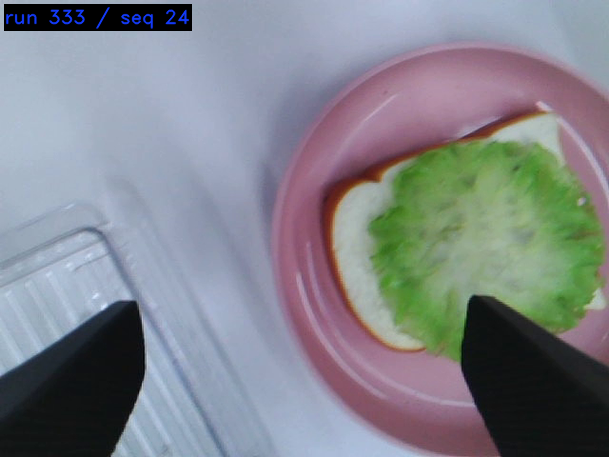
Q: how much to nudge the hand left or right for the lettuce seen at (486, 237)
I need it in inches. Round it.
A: right 4 in
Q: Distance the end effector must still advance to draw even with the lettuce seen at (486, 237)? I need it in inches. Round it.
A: 4 in
